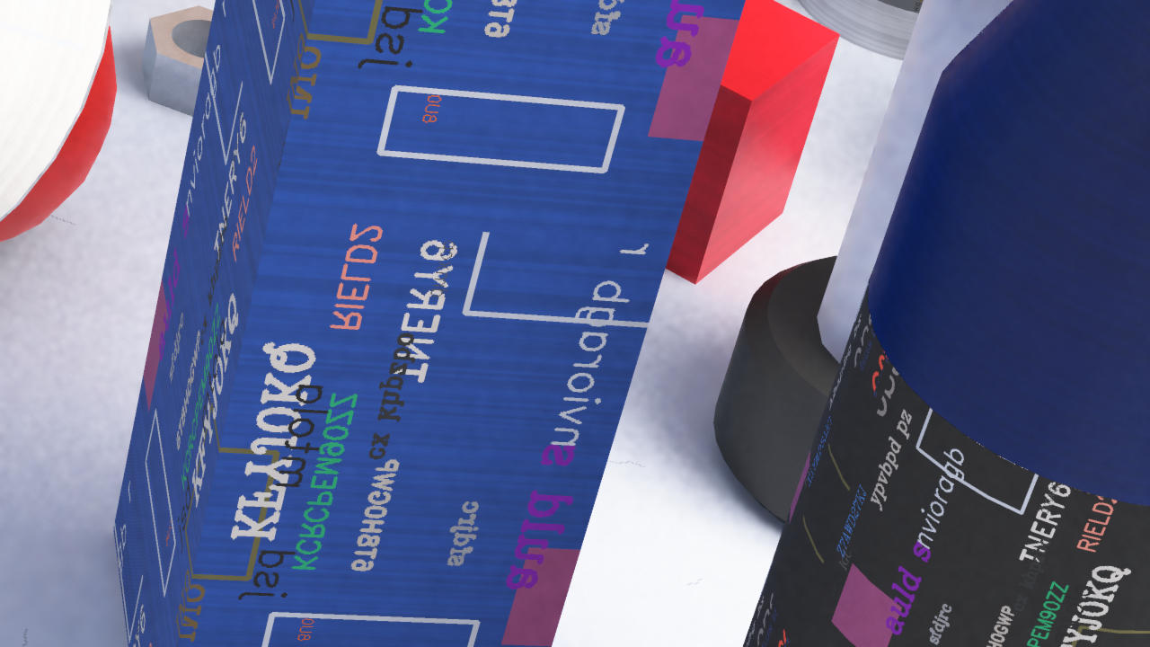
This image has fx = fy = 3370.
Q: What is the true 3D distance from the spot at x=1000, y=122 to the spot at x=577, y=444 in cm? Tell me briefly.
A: 12.3 centimeters or so.
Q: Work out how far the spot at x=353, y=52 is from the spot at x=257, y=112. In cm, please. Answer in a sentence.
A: They're about 3.7 centimeters apart.
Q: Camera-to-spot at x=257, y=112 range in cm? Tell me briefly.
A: Looks like 55.6 centimeters.
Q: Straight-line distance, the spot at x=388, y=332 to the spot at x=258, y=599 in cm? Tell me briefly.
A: Close to 6.2 centimeters.
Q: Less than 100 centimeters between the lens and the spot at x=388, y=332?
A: Yes.
